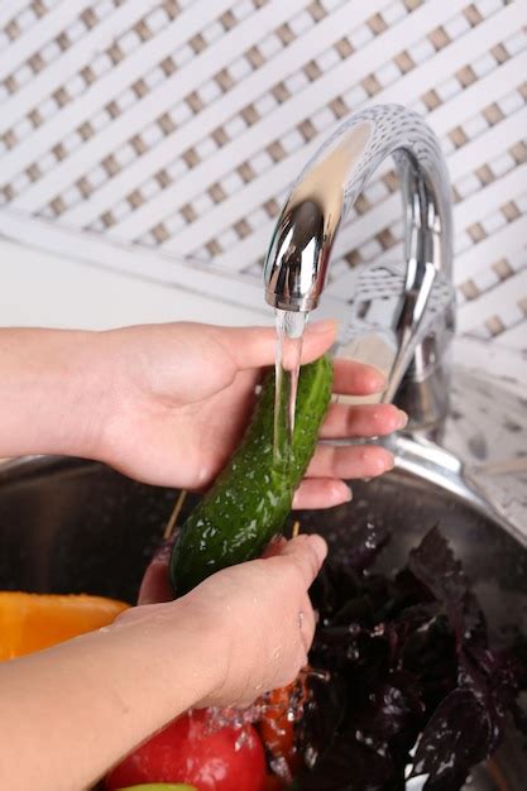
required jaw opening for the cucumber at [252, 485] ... 42 mm
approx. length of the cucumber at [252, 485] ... 154 mm
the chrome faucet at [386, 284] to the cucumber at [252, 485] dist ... 205 mm
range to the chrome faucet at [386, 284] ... 1072 mm
